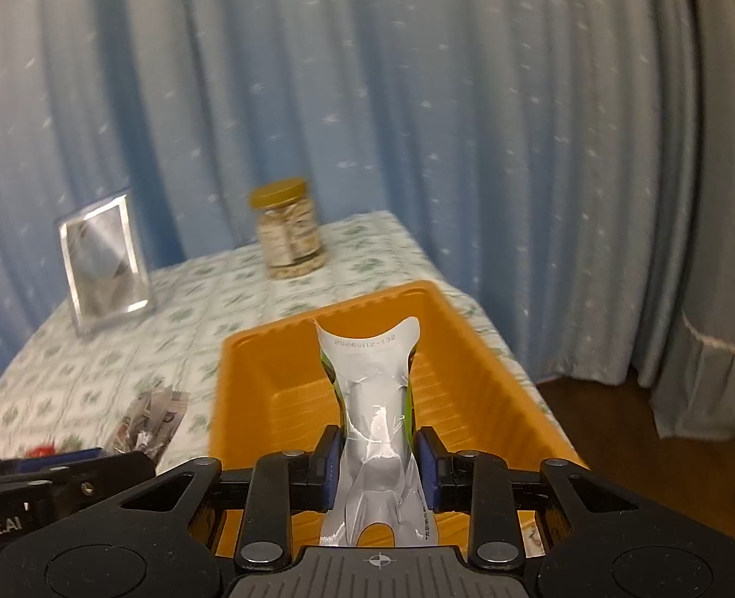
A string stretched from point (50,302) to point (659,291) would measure 1.789 m.
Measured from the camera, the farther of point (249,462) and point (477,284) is point (477,284).
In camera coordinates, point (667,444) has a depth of 0.982 m.
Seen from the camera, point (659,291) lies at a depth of 1.036 m.
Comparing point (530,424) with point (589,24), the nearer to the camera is point (530,424).
